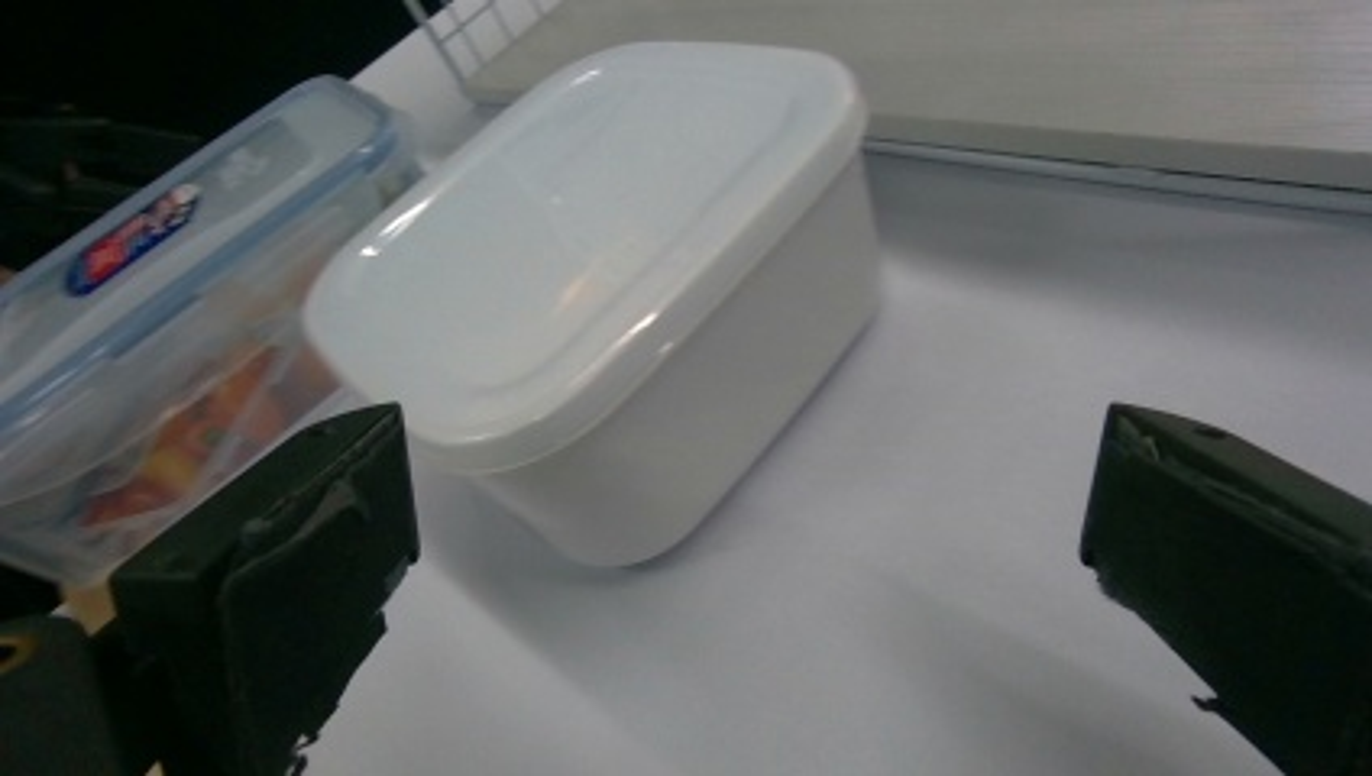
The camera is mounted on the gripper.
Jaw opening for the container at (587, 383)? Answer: 12.0 centimeters
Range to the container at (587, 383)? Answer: 12.5 centimeters
